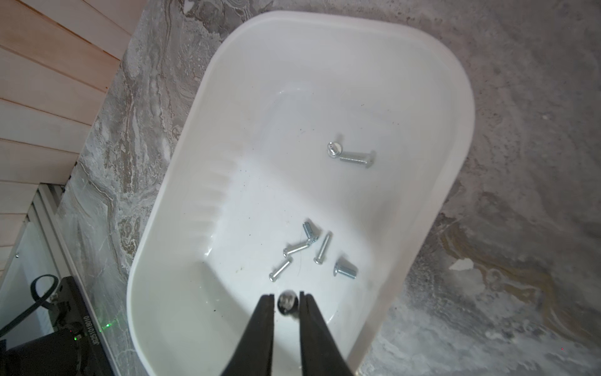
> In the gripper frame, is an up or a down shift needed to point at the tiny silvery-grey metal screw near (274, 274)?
down
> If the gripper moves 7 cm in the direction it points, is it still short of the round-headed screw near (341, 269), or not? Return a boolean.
false
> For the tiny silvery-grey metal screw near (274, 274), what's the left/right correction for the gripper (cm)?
1.3 to the left
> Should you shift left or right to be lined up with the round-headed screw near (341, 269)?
right
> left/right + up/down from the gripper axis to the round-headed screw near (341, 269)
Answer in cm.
3.9 to the right / 3.7 down
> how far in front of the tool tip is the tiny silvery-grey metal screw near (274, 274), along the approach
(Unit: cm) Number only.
6.7
